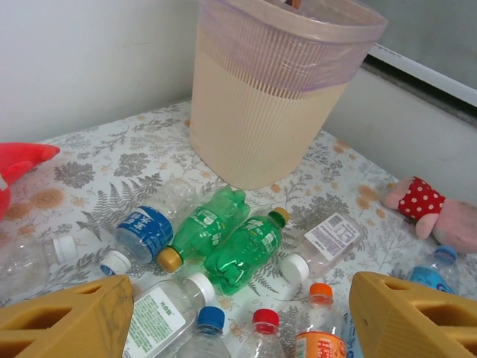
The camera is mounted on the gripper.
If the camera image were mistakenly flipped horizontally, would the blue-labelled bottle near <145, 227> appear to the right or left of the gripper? right
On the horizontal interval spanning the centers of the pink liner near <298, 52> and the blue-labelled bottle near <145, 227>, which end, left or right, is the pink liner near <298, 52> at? right
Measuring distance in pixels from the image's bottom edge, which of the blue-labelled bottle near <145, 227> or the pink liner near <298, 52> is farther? the pink liner
